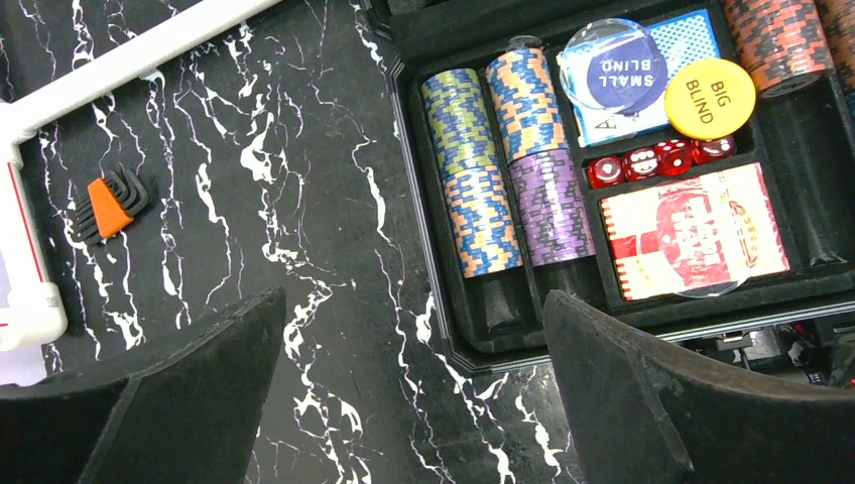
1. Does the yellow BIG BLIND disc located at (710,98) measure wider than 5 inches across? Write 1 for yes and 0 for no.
0
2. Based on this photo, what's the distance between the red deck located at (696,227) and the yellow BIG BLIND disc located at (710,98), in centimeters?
~7.9 centimeters
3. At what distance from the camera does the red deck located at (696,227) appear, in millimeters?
256 millimeters from the camera.
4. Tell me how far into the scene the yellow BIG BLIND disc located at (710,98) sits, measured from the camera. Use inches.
Approximately 10.2 inches.
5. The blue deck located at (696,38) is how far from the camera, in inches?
Around 10.5 inches.
